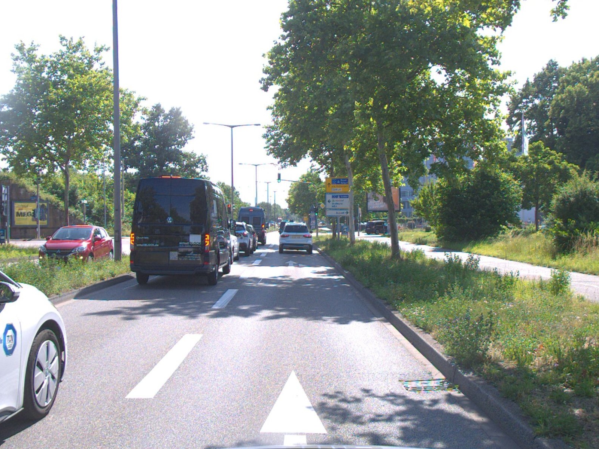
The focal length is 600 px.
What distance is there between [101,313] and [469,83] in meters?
14.0

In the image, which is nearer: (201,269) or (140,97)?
(201,269)

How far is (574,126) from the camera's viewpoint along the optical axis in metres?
69.5

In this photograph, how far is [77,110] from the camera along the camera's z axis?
3540 cm

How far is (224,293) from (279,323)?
4.14 metres

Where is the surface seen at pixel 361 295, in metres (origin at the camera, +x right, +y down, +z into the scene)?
(1.39, 1.51, 13.60)

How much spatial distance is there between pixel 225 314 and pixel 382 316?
2703mm

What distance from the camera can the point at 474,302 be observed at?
401 inches

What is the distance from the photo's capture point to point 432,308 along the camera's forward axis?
9.82 m

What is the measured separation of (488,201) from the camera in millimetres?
36255

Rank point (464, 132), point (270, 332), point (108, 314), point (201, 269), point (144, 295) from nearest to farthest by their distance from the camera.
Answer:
point (270, 332) → point (108, 314) → point (144, 295) → point (201, 269) → point (464, 132)

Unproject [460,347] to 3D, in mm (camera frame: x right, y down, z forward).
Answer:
(1696, 1235, 6380)

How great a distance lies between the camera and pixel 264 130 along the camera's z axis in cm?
4942

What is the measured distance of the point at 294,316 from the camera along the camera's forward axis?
1021 centimetres

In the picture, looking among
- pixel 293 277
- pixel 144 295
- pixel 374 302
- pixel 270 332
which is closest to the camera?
pixel 270 332

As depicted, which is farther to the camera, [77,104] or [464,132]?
[77,104]

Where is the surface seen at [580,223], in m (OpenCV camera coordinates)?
(11.16, -0.04, 23.95)

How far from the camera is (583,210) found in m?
24.7

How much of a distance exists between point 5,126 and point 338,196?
23.9 m

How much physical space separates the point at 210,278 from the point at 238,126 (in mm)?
42037

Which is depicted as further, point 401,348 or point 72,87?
point 72,87

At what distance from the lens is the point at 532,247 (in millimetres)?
27171

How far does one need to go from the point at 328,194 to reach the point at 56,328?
1693 inches
